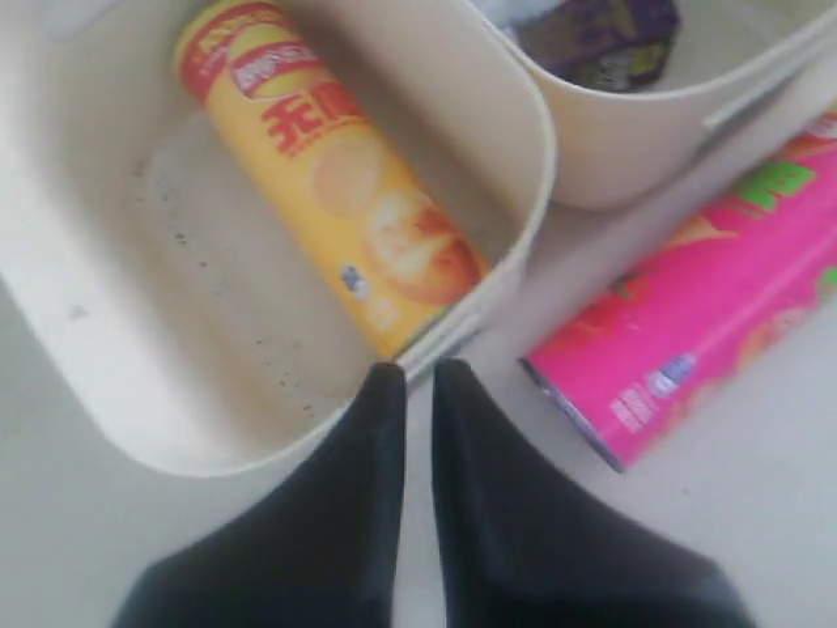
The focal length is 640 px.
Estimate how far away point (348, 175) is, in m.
0.276
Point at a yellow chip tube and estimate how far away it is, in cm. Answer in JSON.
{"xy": [327, 170], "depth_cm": 27.8}
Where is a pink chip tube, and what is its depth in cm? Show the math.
Position in the image: (713, 327)
Edge pixels: (676, 235), (768, 343)
Size in pixels = sqrt((768 - 676)**2 + (343 - 235)**2) = 142 px
Actual size ~ 5.9 cm
Depth = focal length * actual size / size in pixels = 640 * 5.9 / 142 = 26.6 cm
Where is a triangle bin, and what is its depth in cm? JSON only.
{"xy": [79, 353], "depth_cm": 24.0}
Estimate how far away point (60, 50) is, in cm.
31.6
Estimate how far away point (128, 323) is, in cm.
28.1
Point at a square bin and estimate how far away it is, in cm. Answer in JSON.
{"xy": [615, 144], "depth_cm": 24.4}
